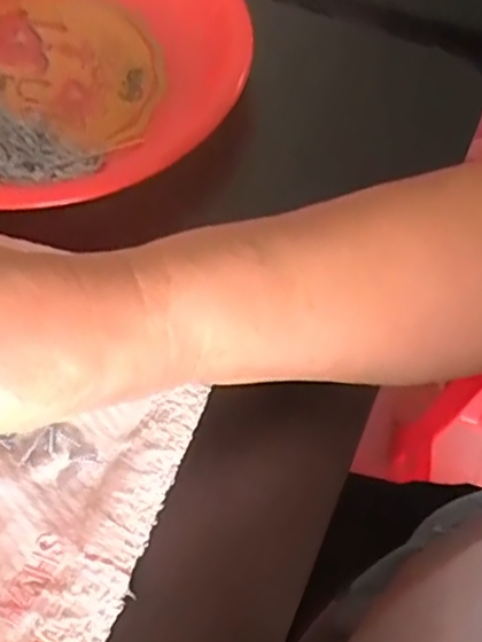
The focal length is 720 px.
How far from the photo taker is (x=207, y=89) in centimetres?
42.0

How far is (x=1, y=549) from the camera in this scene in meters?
0.273

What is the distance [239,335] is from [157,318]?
31mm

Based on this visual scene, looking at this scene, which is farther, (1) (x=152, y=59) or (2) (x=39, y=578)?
(1) (x=152, y=59)

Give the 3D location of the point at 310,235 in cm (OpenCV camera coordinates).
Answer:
(2.4, -2.7, 25.5)

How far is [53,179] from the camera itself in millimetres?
372

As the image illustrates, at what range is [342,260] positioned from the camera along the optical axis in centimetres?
25.5

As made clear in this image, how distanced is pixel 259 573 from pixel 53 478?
102 millimetres

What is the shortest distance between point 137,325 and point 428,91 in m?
0.324

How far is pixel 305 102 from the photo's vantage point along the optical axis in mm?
527

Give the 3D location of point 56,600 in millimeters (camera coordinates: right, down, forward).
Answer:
(-69, 105, 258)

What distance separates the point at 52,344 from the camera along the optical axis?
0.637 feet

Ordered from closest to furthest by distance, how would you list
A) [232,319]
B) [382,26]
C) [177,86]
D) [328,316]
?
[232,319], [328,316], [177,86], [382,26]

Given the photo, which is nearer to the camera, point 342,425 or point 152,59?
point 342,425

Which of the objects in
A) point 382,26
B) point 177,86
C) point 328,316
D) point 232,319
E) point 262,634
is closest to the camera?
point 232,319

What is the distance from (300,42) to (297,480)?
0.998 feet

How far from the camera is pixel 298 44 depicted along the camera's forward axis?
19.77 inches

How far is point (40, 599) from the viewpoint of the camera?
26.0 cm

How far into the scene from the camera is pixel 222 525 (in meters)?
0.321

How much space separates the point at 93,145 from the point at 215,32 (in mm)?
95

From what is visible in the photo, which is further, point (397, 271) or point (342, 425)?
point (342, 425)

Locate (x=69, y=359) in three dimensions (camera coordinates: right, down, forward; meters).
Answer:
(-0.046, 0.011, 0.198)

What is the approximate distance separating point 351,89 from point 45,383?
0.365 metres
